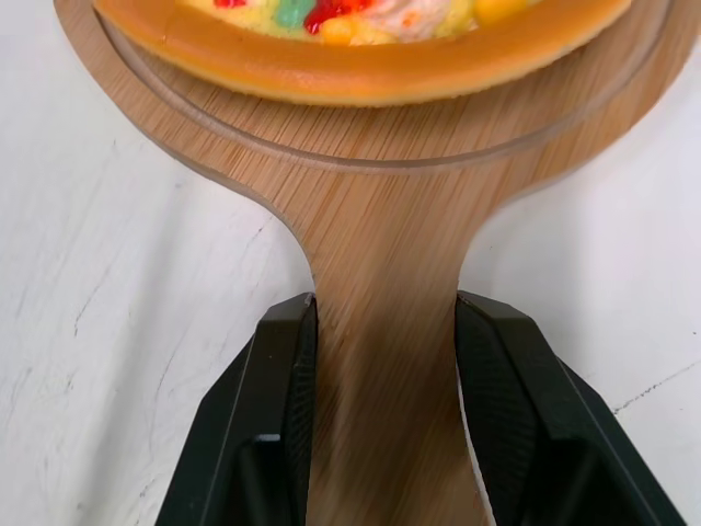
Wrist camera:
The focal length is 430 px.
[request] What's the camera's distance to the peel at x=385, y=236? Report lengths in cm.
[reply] Approximately 9.8 centimetres.
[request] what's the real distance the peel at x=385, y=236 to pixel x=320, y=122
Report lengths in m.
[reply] Approximately 0.033 metres.
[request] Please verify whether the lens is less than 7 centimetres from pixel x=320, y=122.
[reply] No.
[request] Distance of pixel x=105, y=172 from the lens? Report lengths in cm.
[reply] Approximately 11.8 centimetres.
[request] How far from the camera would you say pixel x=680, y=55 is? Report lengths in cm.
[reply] Approximately 10.9 centimetres.
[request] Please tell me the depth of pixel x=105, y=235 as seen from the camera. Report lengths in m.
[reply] Approximately 0.113 metres.
